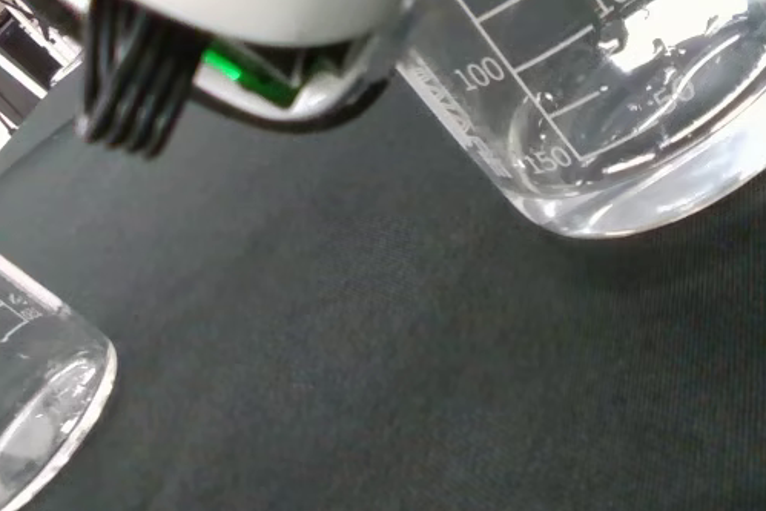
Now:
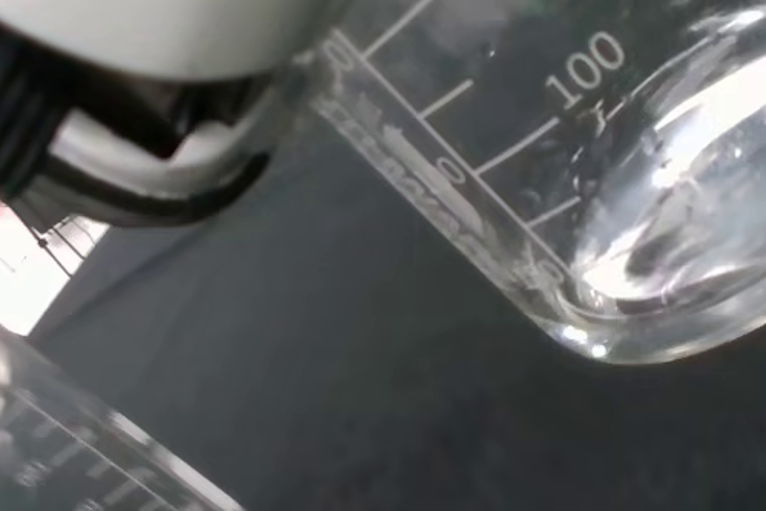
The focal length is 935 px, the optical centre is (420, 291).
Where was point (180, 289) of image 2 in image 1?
[86, 148]
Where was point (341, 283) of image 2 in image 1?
[210, 130]
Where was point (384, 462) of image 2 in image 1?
[205, 274]
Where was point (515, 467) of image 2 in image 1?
[296, 265]
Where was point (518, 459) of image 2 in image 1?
[300, 259]
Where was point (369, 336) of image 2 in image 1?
[220, 173]
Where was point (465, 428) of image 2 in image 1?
[270, 240]
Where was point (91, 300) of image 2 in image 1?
[15, 164]
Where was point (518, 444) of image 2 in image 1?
[303, 247]
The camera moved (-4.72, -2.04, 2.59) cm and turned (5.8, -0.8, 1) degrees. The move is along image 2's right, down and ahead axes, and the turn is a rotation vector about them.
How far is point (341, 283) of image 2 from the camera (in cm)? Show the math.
Match in image 1: (210, 130)
Lens distortion: small
With the camera's turn undone = (210, 130) rotated by (-5.8, 0.8, -1) degrees = (224, 230)
Shift in x = 224 - 341 = -117 px
Pixels from centre = 224 - 420 = -196 px
Depth = (focal length * move right - pixels from centre * move ahead) / shift = (935 * (-4.72) - (-196) * 2.59) / (-117) = (-4413.2 - (-507.64)) / (-117) = -3905.56 / (-117) = 33.4 cm
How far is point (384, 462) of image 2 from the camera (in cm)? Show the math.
Match in image 1: (205, 274)
Lens distortion: small
With the camera's turn undone = (205, 274) rotated by (-5.8, 0.8, -1) degrees = (219, 372)
Shift in x = 219 - 384 = -165 px
Pixels from centre = 219 - 420 = -201 px
Depth = (focal length * move right - pixels from centre * move ahead) / shift = (935 * (-4.72) - (-201) * 2.59) / (-165) = (-4413.2 - (-520.59)) / (-165) = -3892.61 / (-165) = 23.6 cm
